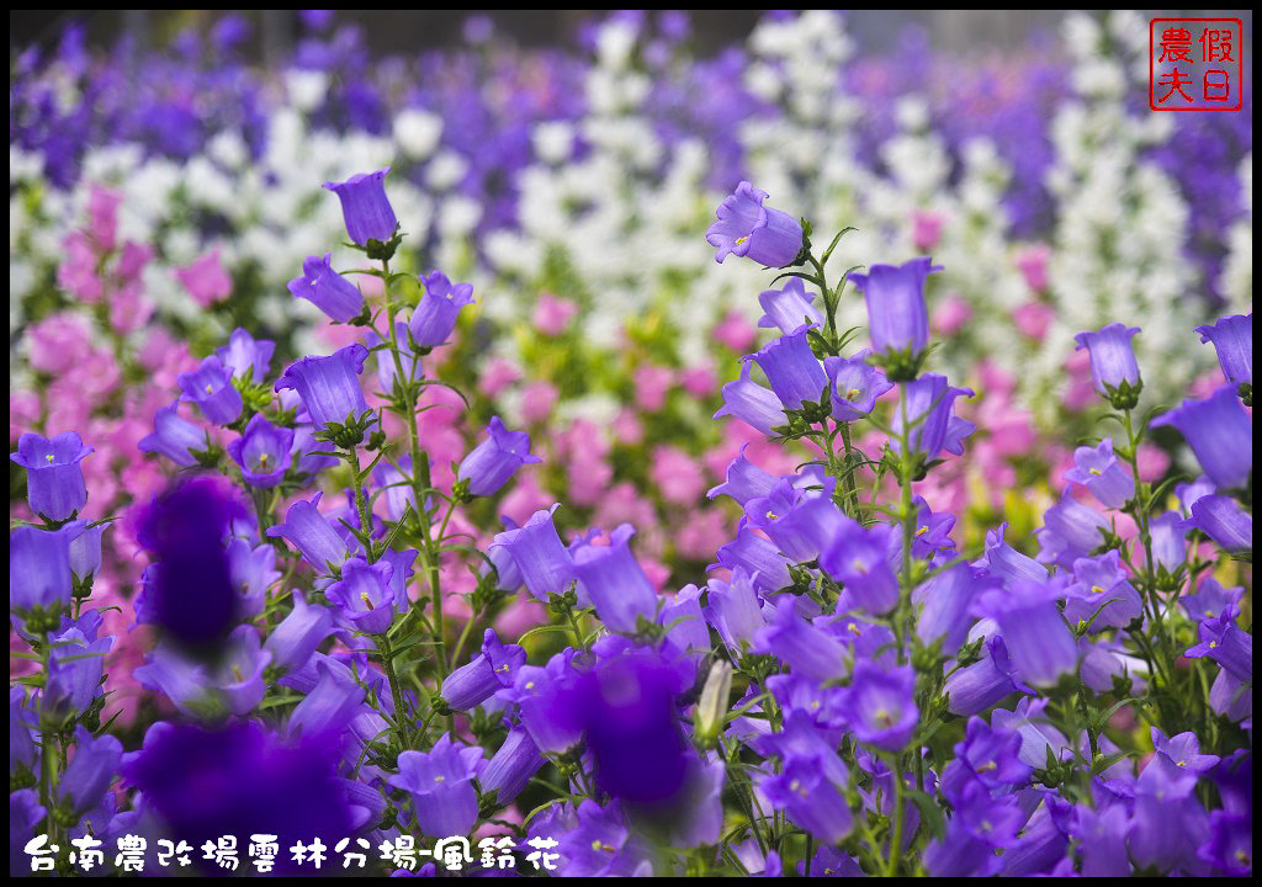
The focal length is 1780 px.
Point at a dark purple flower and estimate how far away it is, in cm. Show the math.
Pixel: (239, 785)
Edge pixels: (122, 765), (348, 805)
Size in pixels = √((348 - 122)² + (805 - 765)²) = 230 px
Actual size ≈ 5.5 cm
Distance from the camera = focal length · actual size / size in pixels = 1780 · 5.5 / 230 = 42.6 cm
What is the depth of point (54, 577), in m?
0.45
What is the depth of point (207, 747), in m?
0.43
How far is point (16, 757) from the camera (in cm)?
45.8
